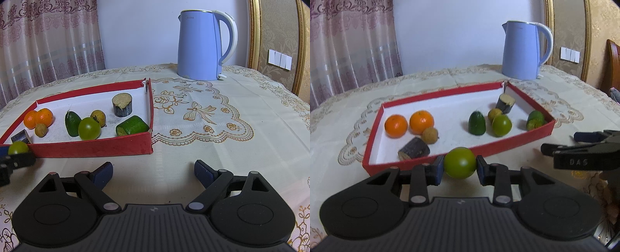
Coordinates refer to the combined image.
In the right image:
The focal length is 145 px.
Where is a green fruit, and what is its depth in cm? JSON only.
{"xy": [460, 163], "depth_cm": 13.1}
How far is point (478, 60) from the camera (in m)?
1.09
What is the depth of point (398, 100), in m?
0.30
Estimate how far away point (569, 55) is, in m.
0.73
